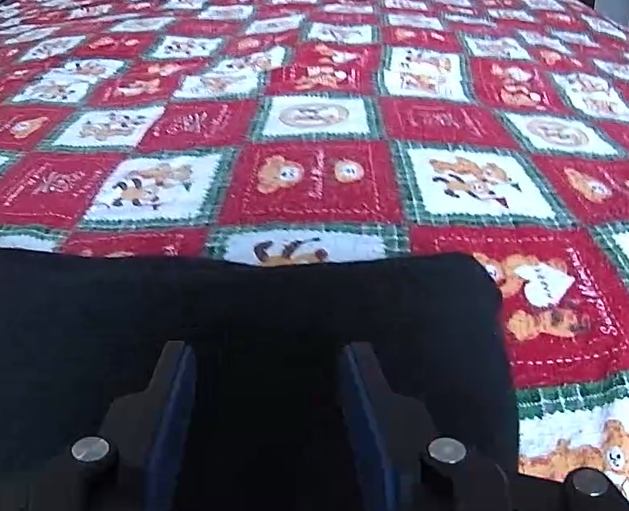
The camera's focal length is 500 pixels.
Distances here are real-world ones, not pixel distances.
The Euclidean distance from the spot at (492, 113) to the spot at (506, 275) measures twenty-two centimetres.
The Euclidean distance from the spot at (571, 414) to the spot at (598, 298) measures six centimetres.
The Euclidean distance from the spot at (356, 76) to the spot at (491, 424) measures thirty-seven centimetres.
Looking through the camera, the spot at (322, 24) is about fifty-eight centimetres away.
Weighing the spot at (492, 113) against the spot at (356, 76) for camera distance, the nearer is the spot at (492, 113).
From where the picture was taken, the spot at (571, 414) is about fourteen centimetres away.
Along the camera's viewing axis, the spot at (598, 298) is eighteen centimetres out.
